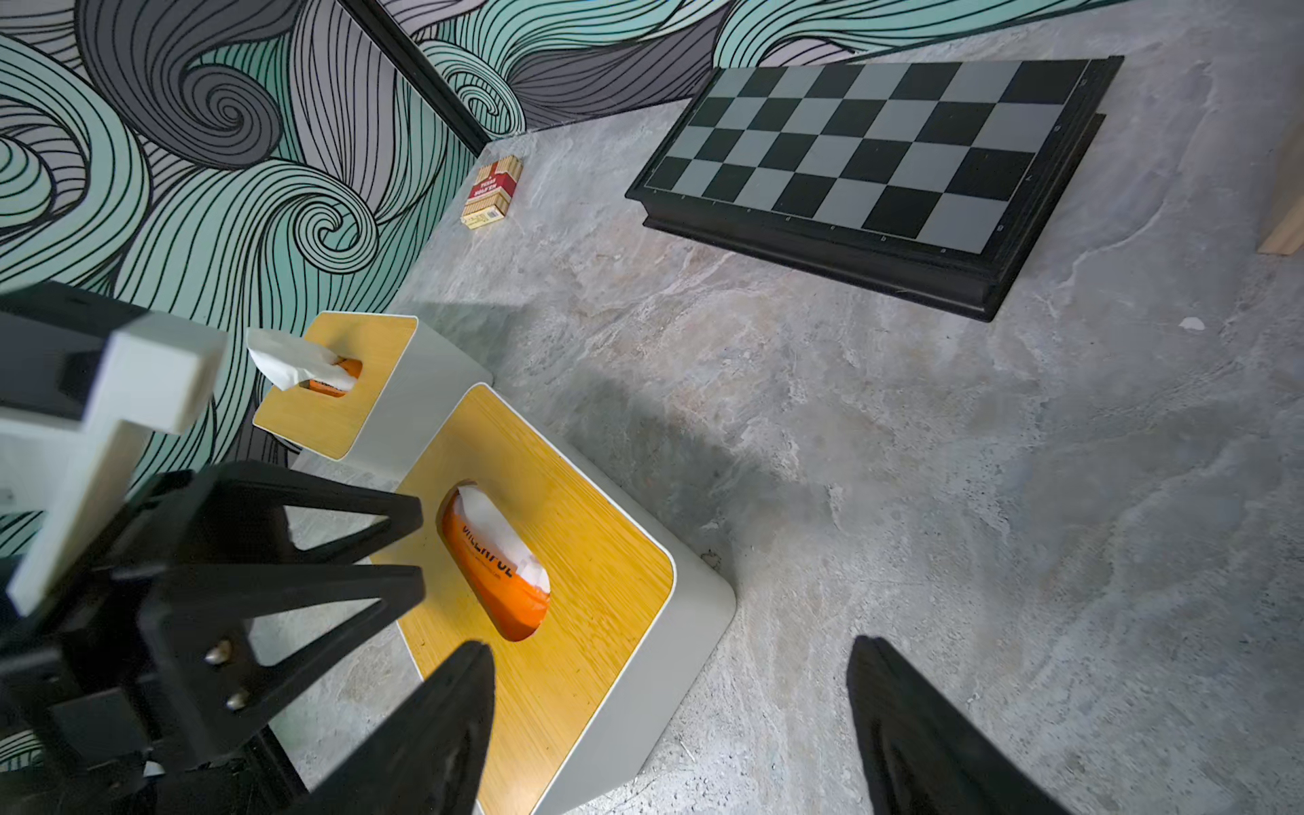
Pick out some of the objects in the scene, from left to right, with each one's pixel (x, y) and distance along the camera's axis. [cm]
1. light wooden object: [411, 377], 40.0 cm
2. small red yellow box: [489, 199], 61.0 cm
3. light wooden object: [634, 617], 20.9 cm
4. black and white chessboard: [932, 183], 28.4 cm

